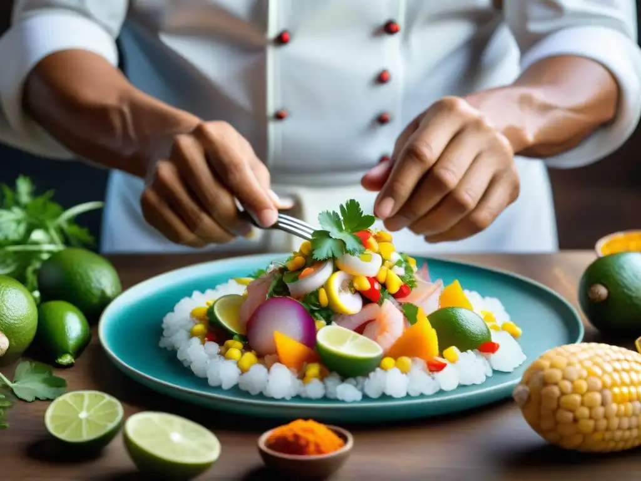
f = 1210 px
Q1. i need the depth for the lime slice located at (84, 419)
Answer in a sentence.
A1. Its depth is about 700 mm.

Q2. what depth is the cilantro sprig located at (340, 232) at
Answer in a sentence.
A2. The depth is 818 mm.

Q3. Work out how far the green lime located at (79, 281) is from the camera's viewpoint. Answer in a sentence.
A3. It's about 904 mm away.

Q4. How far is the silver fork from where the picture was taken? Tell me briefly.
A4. About 896 mm.

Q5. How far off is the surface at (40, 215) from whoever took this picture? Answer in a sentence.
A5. It's 1056 mm away.

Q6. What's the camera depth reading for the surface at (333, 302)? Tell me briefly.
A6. Roughly 796 mm.

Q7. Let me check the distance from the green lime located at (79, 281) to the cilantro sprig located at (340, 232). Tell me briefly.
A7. roughly 214 mm

